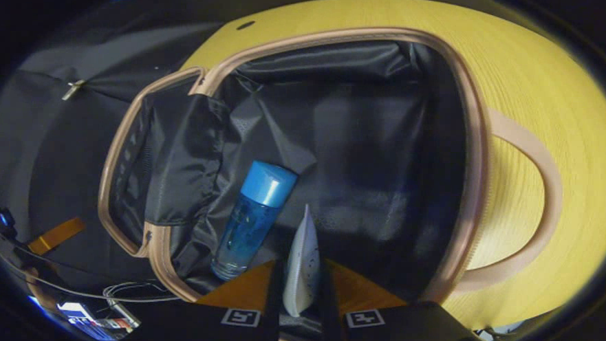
> Which of the surface at (x=226, y=104) and the surface at (x=386, y=164) is the camera farther from?
Options: the surface at (x=226, y=104) | the surface at (x=386, y=164)
the surface at (x=226, y=104)
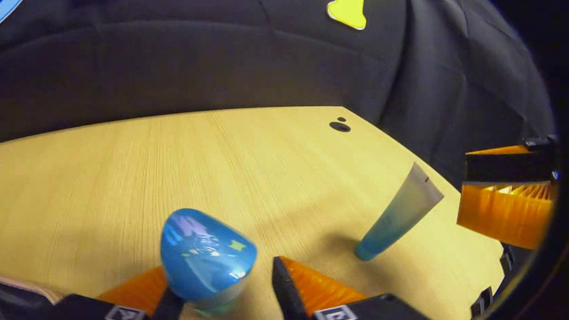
> Which of the tube at (x=400, y=214) and the surface at (x=270, y=212) is the camera farther from?
Options: the surface at (x=270, y=212) | the tube at (x=400, y=214)
the surface at (x=270, y=212)
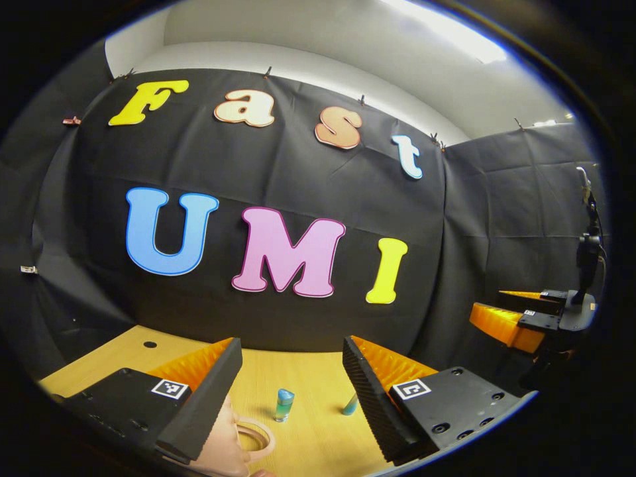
> Which of the small teal bottle at (x=285, y=404) and the wooden table at (x=311, y=381) is the camera farther from?
Options: the wooden table | the small teal bottle
the wooden table
